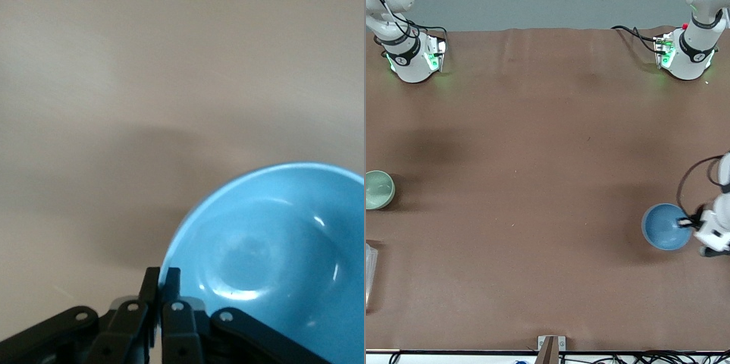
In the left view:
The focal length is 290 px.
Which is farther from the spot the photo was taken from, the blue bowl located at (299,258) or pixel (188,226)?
blue bowl located at (299,258)
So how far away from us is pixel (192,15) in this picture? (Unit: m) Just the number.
0.223
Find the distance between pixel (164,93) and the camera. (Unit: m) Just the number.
0.237
